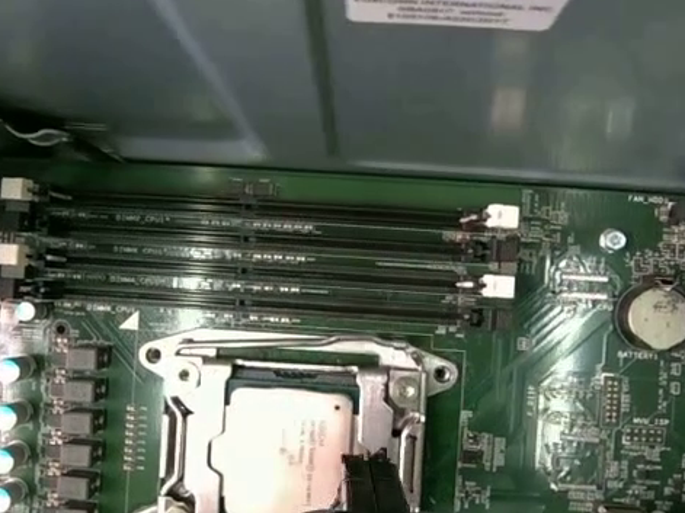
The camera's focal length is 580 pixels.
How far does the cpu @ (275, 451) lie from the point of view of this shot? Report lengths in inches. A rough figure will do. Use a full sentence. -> The camera sees the cpu @ (275, 451) at a depth of 7 inches.
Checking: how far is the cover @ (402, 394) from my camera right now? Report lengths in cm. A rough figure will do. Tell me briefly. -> The cover @ (402, 394) sits 18 centimetres from the camera.
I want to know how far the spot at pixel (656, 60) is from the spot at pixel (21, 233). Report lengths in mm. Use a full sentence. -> As the crow flies, the spot at pixel (656, 60) to the spot at pixel (21, 233) is 172 millimetres.
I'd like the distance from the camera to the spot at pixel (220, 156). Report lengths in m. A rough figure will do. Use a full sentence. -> The estimated depth of the spot at pixel (220, 156) from the camera is 0.19 metres.
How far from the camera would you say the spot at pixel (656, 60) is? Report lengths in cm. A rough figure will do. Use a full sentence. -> Measured from the camera, the spot at pixel (656, 60) is 10 centimetres away.
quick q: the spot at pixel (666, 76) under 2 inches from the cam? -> No
